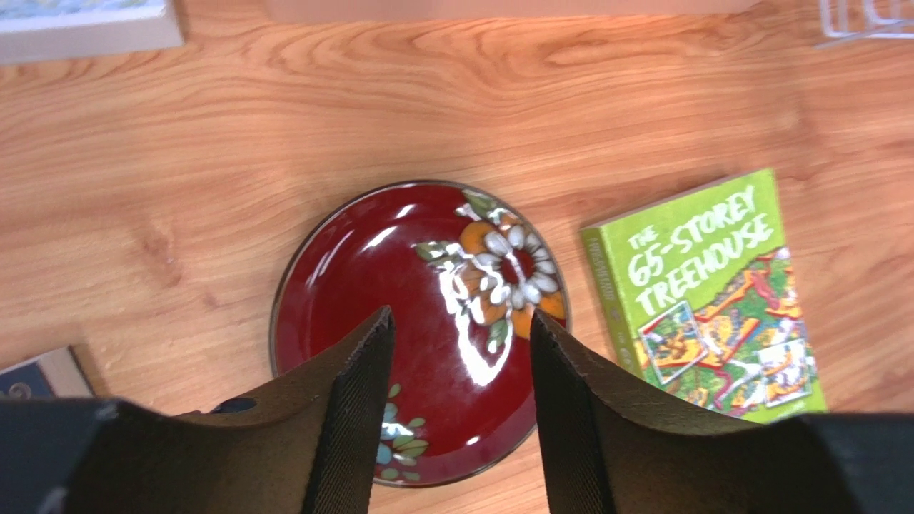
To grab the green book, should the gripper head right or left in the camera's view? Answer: Right.
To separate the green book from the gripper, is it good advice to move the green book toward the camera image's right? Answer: Yes.
